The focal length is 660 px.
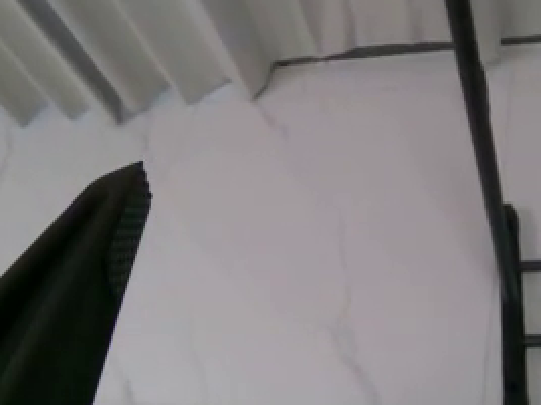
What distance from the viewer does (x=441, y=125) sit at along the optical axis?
1.393 meters

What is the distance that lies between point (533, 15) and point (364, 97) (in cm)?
42.3

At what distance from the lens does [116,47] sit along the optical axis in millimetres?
1639

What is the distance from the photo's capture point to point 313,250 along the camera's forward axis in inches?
51.61

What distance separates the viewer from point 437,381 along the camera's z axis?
105.5cm

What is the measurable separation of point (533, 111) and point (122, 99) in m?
1.040

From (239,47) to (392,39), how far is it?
1.208 feet

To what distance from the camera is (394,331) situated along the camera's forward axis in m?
1.141

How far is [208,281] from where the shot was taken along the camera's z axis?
53.58 inches

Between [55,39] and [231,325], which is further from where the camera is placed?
[55,39]

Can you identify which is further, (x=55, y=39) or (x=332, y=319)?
(x=55, y=39)

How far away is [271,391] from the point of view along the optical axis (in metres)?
1.158

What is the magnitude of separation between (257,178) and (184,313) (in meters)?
0.347

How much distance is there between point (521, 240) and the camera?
115.5 centimetres

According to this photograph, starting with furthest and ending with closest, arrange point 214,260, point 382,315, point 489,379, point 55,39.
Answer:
1. point 55,39
2. point 214,260
3. point 382,315
4. point 489,379

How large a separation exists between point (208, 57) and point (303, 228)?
54.6cm

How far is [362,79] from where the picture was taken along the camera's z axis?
1.565m

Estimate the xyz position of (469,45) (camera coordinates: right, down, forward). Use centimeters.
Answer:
(20.8, -16.4, 66.1)

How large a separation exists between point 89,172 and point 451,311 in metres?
0.990

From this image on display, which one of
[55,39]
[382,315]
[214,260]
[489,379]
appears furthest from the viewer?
[55,39]

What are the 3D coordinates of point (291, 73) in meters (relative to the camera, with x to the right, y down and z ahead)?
(0.059, -0.328, 1.672)

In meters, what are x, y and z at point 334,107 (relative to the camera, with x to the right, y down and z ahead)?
(0.154, -0.224, 1.542)

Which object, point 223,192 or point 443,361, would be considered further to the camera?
point 223,192
